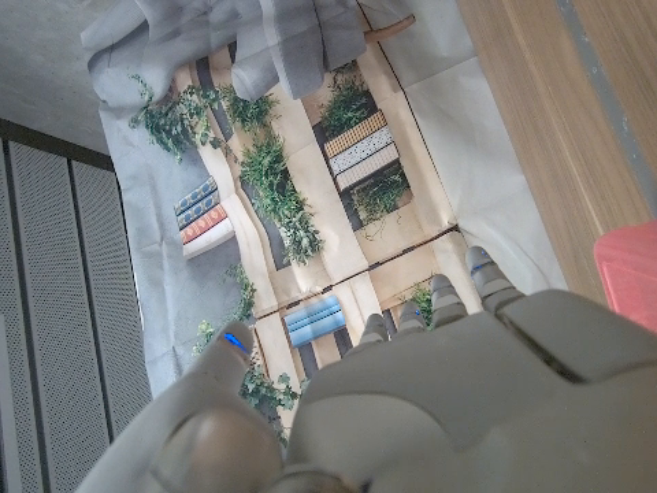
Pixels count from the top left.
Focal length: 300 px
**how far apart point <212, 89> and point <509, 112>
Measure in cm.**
approx. 60.2 cm

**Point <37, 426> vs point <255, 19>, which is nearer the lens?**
point <255, 19>

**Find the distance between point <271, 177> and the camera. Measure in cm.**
approx. 65.7 cm

